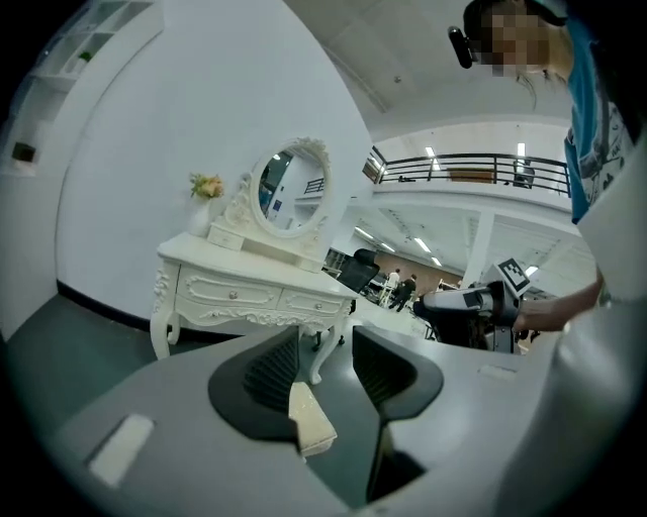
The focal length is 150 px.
- the small yellow flowers distance from lens: 57 cm
- true distance the surface at column 416, row 178 to the surface at column 404, row 206: 69 cm
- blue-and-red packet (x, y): No blue-and-red packet in view
